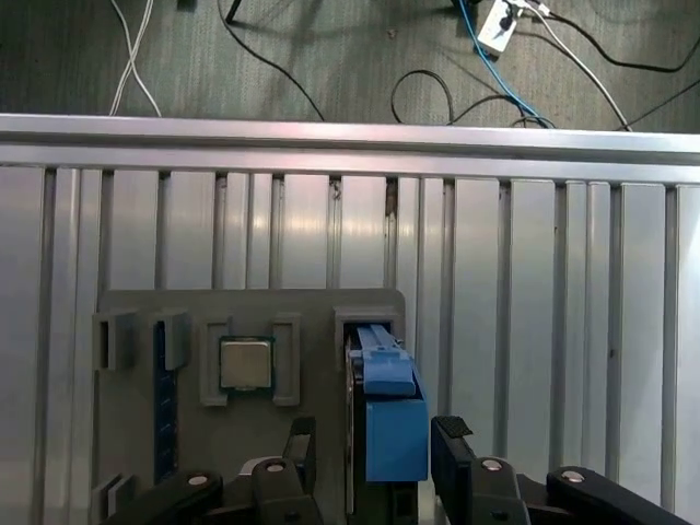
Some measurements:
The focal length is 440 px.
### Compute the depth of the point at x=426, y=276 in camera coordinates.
0.305 metres

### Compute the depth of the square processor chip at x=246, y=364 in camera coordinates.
0.280 metres

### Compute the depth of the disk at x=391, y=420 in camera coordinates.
0.142 metres

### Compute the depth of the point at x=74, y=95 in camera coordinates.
1.153 metres

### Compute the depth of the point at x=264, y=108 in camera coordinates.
1.156 metres

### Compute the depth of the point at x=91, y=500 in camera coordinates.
0.297 metres

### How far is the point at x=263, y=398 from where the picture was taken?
0.290 metres

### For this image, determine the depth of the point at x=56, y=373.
0.300 metres

